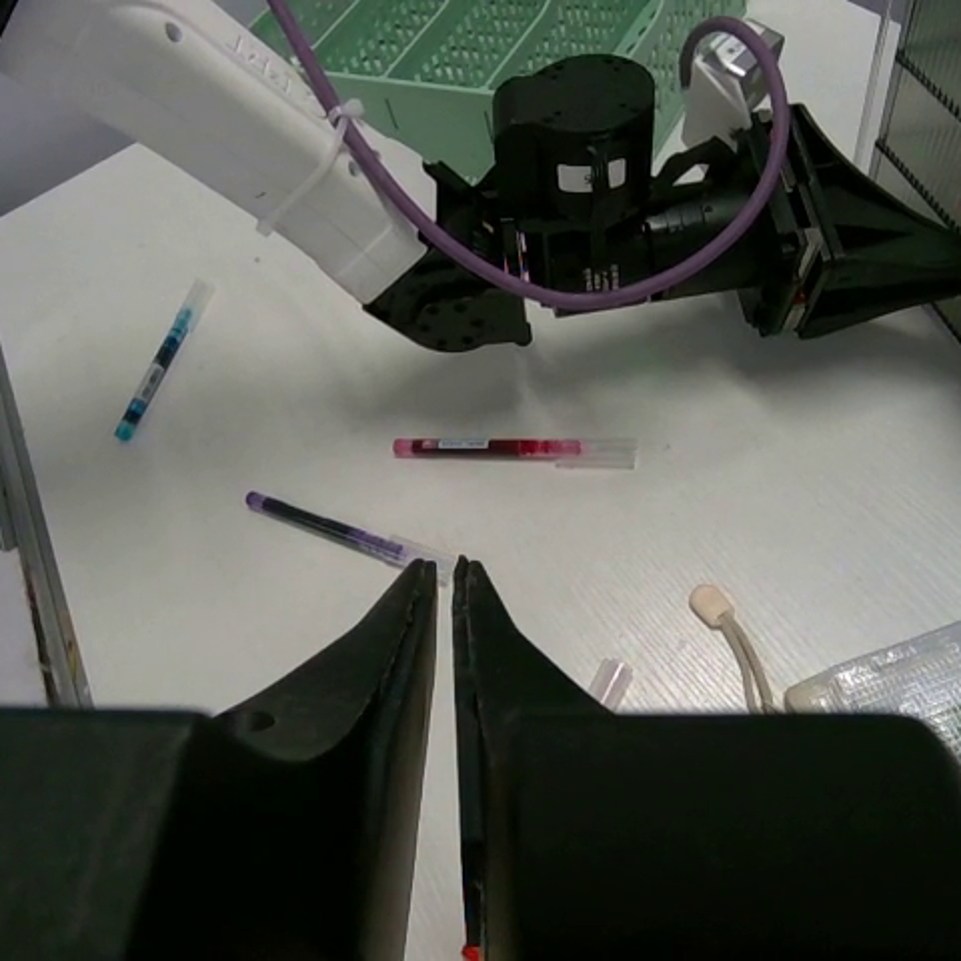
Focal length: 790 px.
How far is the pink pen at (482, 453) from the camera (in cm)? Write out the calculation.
True span: about 14.0 cm
Endpoints: (395, 453), (635, 453)
Apparent span = 635 - 395 = 240 px
Distance = focal length * true span / apparent span = 790 * 14.0 / 240 = 46.1 cm
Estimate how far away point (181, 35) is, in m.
0.293
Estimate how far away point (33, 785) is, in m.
0.032
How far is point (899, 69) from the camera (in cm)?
39.6
